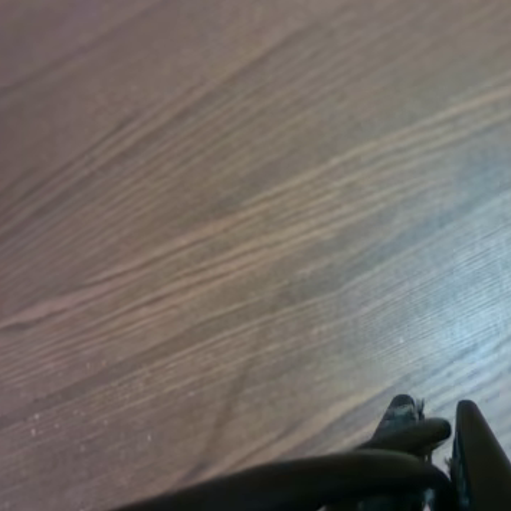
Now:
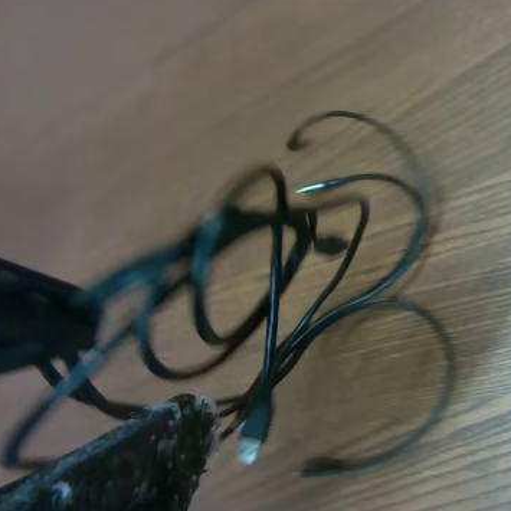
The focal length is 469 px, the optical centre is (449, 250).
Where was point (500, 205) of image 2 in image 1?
[291, 212]
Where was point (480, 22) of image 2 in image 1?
[251, 13]
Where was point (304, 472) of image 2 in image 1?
out of view
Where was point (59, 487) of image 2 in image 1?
on the gripper
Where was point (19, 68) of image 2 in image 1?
out of view
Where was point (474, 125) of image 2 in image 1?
[255, 128]
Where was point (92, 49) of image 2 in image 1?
out of view
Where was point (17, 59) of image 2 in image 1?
out of view
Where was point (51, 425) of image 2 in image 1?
out of view
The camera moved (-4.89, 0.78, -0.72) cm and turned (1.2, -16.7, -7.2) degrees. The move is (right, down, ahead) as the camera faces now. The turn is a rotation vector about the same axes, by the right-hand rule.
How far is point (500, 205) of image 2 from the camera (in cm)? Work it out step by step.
In image 1: (291, 212)
Lens distortion: small
Corrected for the turn = (291, 212) rotated by (-1.2, 16.7, 7.2) degrees = (438, 213)
Parallax in x = 438 - 500 = -62 px
Pixels from centre = 438 - 449 = -11 px
Depth = (focal length * move right - pixels from centre * move ahead) / parallax = (469 * (-4.89) - (-11) * (-0.72)) / (-62) = (-2293.41 - 7.92) / (-62) = -2301.33 / (-62) = 37.1 cm
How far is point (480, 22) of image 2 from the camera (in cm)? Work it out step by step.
In image 1: (251, 13)
Lens distortion: small
Corrected for the turn = (251, 13) rotated by (-1.2, 16.7, 7.2) degrees = (426, 27)
Parallax in x = 426 - 480 = -54 px
Pixels from centre = 426 - 449 = -23 px
Depth = (focal length * move right - pixels from centre * move ahead) / parallax = (469 * (-4.89) - (-23) * (-0.72)) / (-54) = (-2293.41 - 16.56) / (-54) = -2309.97 / (-54) = 42.8 cm
